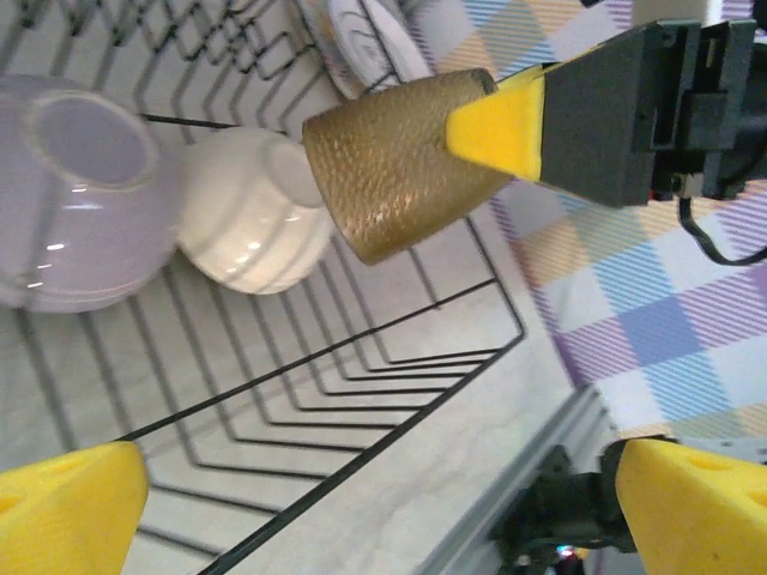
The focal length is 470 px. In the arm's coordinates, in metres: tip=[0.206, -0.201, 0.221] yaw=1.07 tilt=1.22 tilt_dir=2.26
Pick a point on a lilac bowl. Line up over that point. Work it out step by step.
Lilac bowl: pixel (89, 185)
Going straight down, the gripper lands at: (60, 551)
Offset right in the image ≈ -0.058 m (as if seen from straight overhead; perspective puts the point's pixel right of the landing spot)
Offset up in the image ≈ 0.120 m
Image right, in the arm's axes = (cos(yaw), sin(yaw)) = (cos(1.07), sin(1.07)) = (0.480, 0.877)
Image up, in the arm's axes = (-sin(yaw), cos(yaw)) = (-0.877, 0.480)
Move = offset right · image right + offset up · image up = -0.058 · (0.480, 0.877) + 0.120 · (-0.877, 0.480) = (-0.133, 0.007) m
Goal = tip + move = (0.206, -0.201) + (-0.133, 0.007) = (0.073, -0.194) m
Distance to move = √((-0.133)² + 0.007²) = 0.133 m
Lined up to begin with (within 0.02 m)? 0.133 ≥ 0.02, so no
